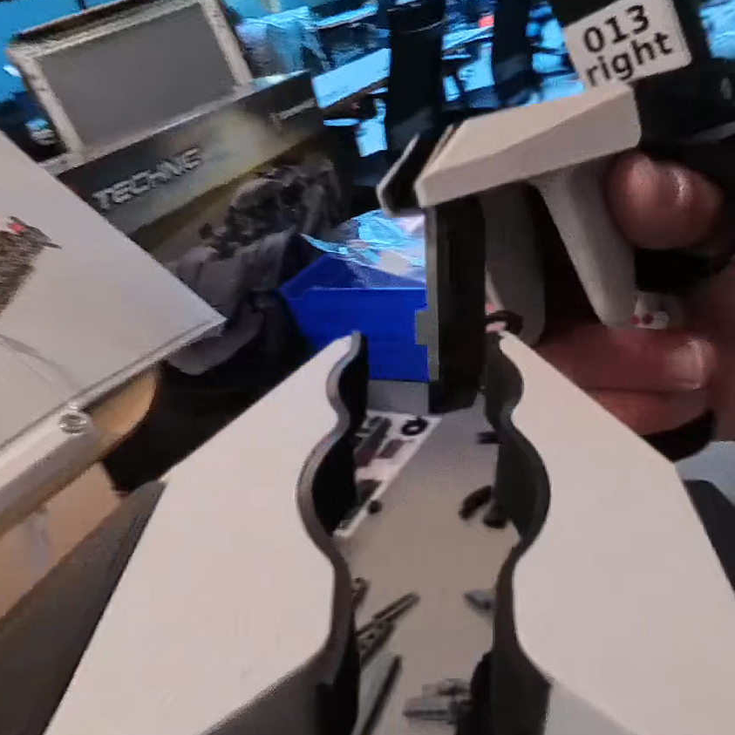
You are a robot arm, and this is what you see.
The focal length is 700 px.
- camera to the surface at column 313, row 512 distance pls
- 91 millimetres
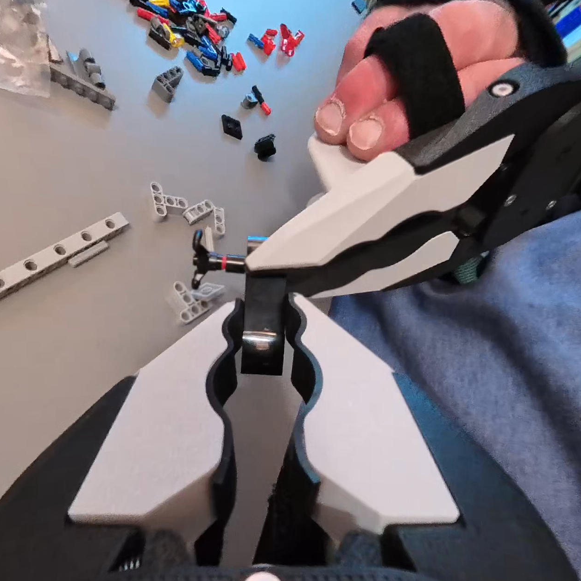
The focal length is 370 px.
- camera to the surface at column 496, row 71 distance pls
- 164 millimetres
